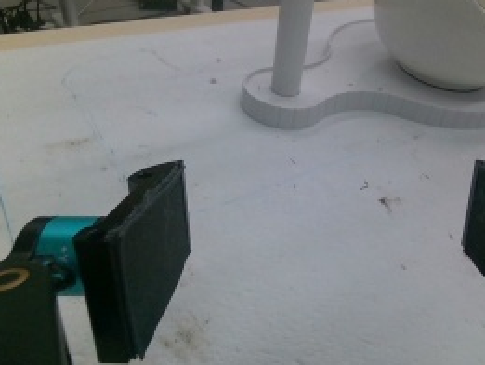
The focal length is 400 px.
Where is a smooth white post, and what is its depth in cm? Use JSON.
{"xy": [287, 81], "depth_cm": 26.7}
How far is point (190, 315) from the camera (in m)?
0.160
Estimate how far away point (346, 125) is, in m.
0.281
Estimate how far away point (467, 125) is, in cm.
29.8
